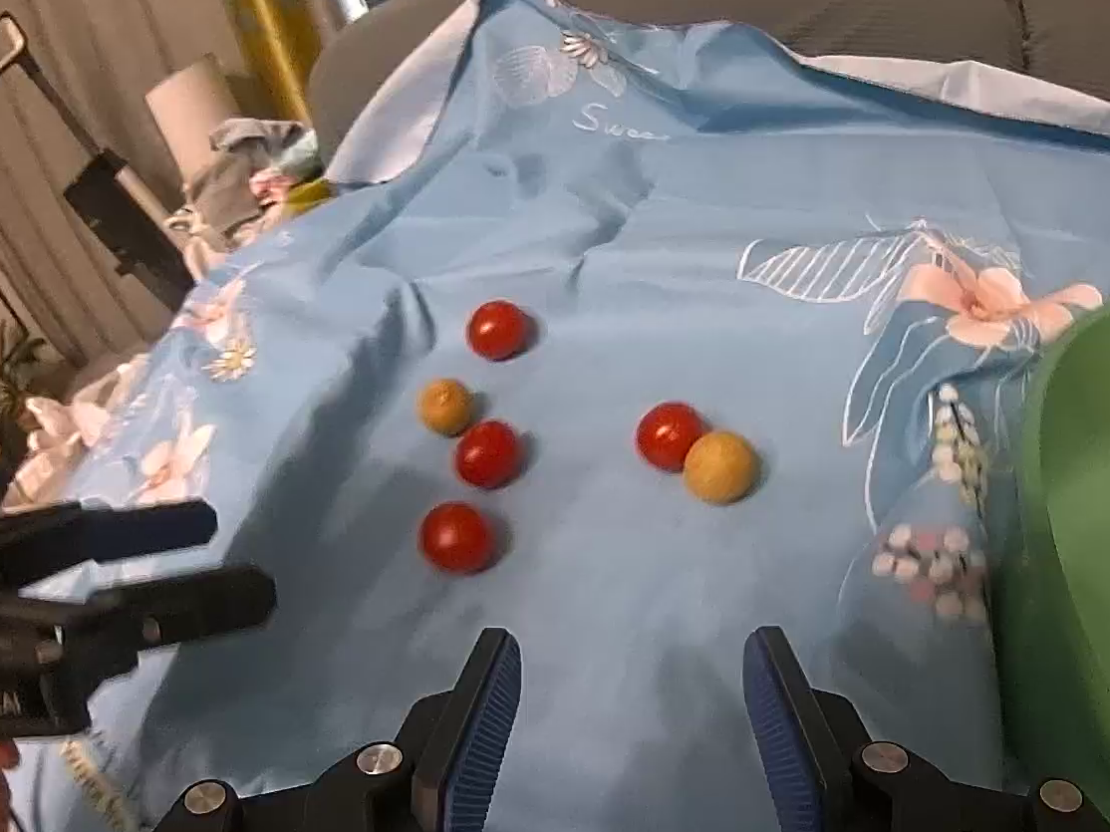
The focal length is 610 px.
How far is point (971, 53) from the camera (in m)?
0.38
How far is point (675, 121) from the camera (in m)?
0.48
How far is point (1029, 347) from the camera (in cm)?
20.5
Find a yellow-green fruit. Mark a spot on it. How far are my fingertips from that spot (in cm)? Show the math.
Where the fingertips would meet: at (642, 653), depth ≈ 12.9 cm
Yellow-green fruit: at (719, 468), depth ≈ 21.4 cm
Ahead = object depth - fingertip depth = 21.4 - 12.9 = 8.5 cm
Right of the fingertips ≈ 2.8 cm
Down from the fingertips ≈ -4.2 cm
Distance = √(ahead² + right² + down²) = √(8.5² + 2.8² + (-4.2)²) = 9.9 cm
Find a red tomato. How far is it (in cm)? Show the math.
Pixel: (665, 436)
Edges: (649, 463), (686, 403)
Apparent span = √((686 - 649)² + (463 - 403)²) = 70 px
Real span ≈ 2.7 cm
Depth = focal length × real span / apparent span = 610 × 2.7 / 70 = 23.5 cm
